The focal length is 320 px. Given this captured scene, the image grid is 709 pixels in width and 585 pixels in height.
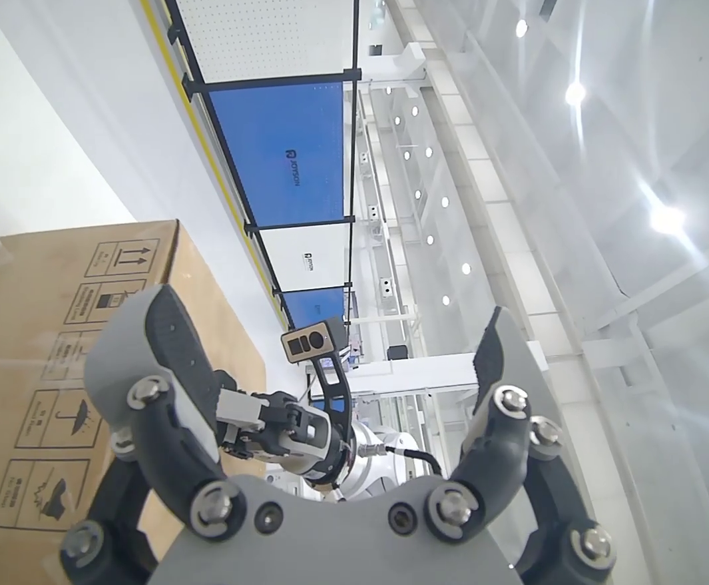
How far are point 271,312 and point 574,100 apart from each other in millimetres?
5360

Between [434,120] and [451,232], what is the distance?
2.748 metres

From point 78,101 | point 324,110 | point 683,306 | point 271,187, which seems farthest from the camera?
point 683,306

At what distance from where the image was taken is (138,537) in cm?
6.9

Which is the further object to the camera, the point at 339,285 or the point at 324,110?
the point at 339,285

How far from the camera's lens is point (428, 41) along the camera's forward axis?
23.534ft

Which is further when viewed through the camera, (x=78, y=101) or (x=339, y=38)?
(x=339, y=38)

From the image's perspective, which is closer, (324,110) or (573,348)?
(324,110)

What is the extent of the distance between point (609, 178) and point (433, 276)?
398.4 centimetres

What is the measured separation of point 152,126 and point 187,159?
16.69 inches

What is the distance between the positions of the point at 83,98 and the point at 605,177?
221.25 inches

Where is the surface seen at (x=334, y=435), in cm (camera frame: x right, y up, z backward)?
(-1.8, -13.4, -29.3)

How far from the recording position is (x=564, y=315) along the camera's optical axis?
538.5 cm

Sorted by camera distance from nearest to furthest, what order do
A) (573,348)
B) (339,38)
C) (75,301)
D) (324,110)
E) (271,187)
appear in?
(75,301), (339,38), (324,110), (271,187), (573,348)

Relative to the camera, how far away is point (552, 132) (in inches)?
201.64

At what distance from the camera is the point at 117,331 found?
7.9cm

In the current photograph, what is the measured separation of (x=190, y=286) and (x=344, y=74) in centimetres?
240.5

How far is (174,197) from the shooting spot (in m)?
1.810

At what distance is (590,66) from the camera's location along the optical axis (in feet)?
13.974

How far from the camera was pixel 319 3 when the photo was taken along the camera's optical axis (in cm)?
176.2

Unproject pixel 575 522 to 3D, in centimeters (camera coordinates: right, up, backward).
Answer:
(4.8, -4.9, -6.6)

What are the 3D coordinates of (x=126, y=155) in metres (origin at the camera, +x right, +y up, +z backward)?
(-1.049, 0.633, -1.369)

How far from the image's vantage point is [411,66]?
264.35 inches
